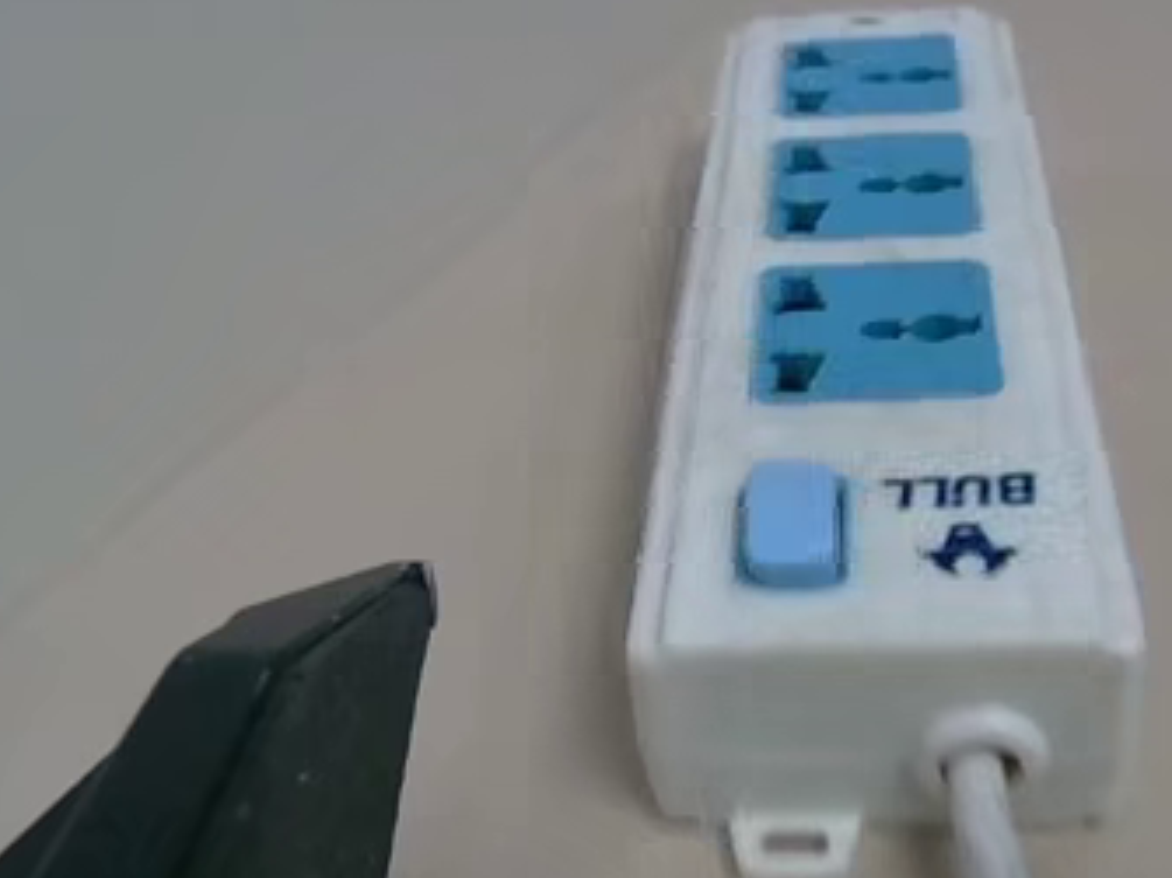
To describe the blue rocker switch at [795, 498] compared to the power strip at [886, 585] in real life, which word is inaccurate, smaller or bigger? Answer: bigger
Suppose I mirror this picture across its horizontal axis. Would the power strip at [886, 585] then appear on the right or left? Answer: right
At the same distance, could all of the power strip at [886, 585] be captured in a frame sized to just contain the blue rocker switch at [795, 498]? Answer: no
